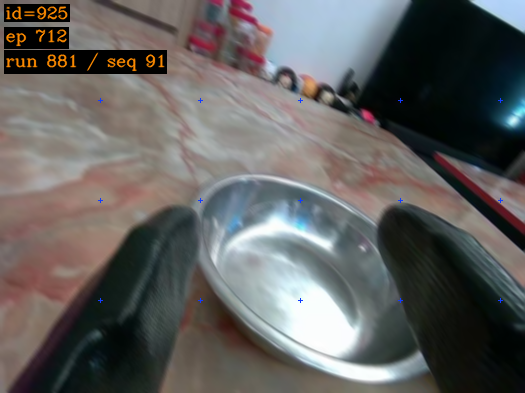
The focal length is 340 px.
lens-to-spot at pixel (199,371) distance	6.7 in
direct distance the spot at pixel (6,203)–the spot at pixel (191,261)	7.4 in
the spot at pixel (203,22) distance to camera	49.8 in
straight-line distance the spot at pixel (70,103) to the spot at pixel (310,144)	13.9 in
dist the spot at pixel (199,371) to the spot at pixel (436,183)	25.8 in
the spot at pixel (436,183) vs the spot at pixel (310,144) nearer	The spot at pixel (310,144)
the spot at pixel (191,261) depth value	3.8 in
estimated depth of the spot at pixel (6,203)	8.4 in
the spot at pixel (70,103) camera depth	14.0 in
